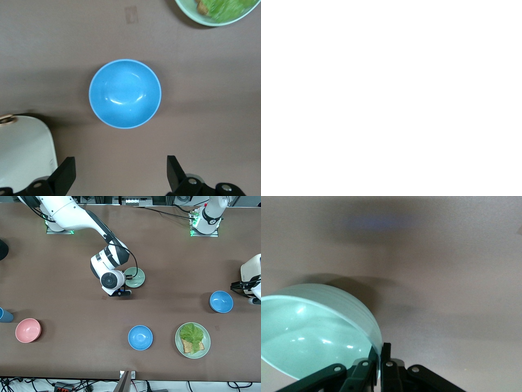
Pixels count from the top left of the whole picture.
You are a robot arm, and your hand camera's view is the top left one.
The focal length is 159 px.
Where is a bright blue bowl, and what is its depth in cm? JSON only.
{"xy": [124, 93], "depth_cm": 33.4}
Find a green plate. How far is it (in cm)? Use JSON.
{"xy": [191, 14], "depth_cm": 29.0}
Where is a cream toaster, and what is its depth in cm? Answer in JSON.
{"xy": [24, 151], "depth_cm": 26.7}
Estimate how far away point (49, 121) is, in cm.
35.6
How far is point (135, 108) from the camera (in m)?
0.34
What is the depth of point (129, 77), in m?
0.32
